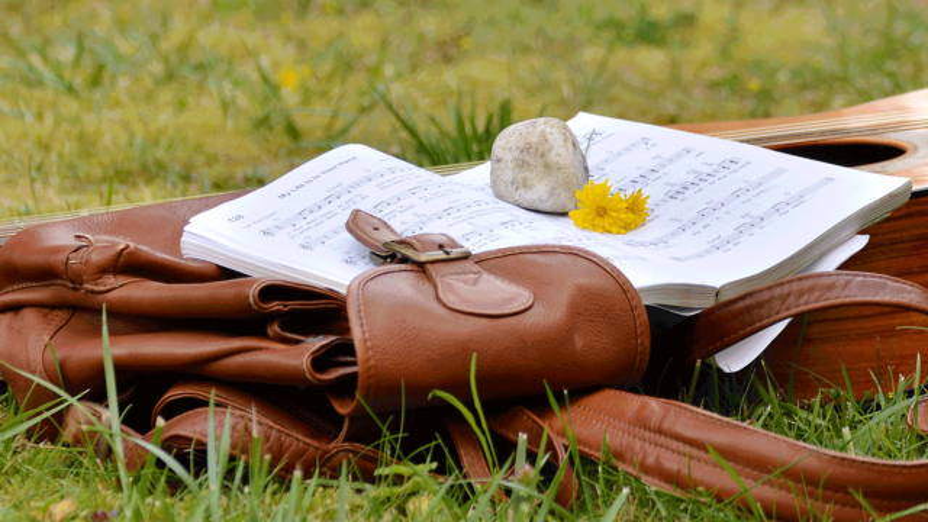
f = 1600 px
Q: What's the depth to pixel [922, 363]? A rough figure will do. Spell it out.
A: Eighty-seven centimetres
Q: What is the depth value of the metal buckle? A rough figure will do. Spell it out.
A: Seventy-five centimetres
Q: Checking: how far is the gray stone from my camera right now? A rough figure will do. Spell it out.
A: Ninety-one centimetres
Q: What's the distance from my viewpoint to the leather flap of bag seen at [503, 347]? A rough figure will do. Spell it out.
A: Seventy-two centimetres
